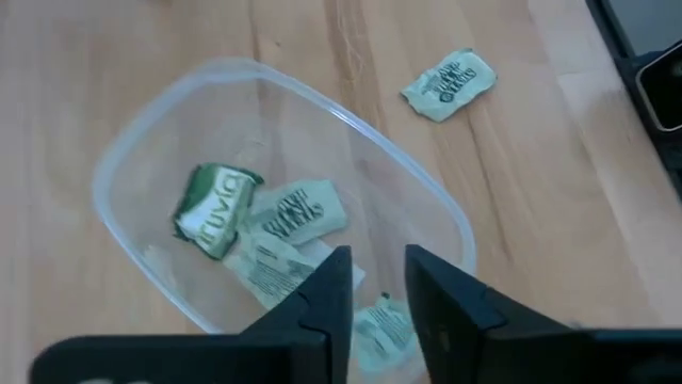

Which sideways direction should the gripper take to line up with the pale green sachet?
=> Right.
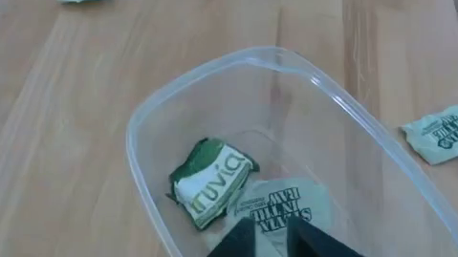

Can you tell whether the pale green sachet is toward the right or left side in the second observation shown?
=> Right.
